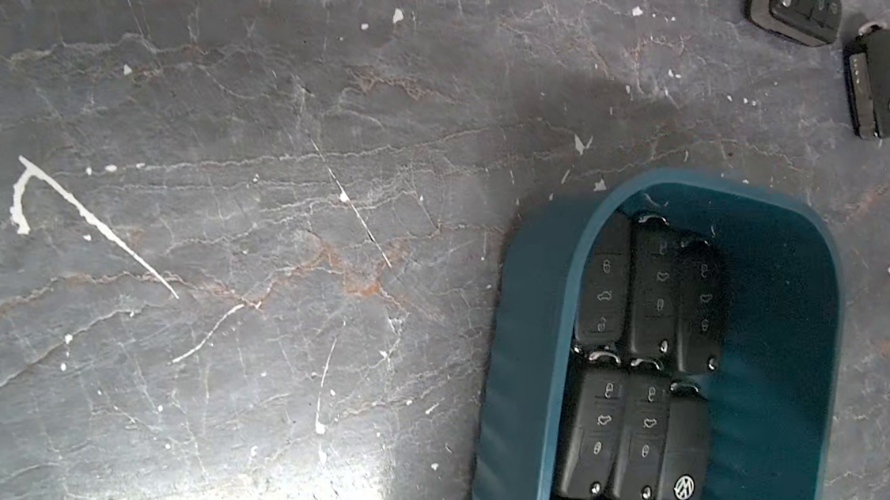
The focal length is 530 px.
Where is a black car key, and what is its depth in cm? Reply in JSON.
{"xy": [874, 66], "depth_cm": 33.3}
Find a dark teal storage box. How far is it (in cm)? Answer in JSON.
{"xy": [768, 392], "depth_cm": 27.5}
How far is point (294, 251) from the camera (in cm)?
22.2
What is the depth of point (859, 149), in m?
0.36
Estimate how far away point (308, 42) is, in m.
0.22
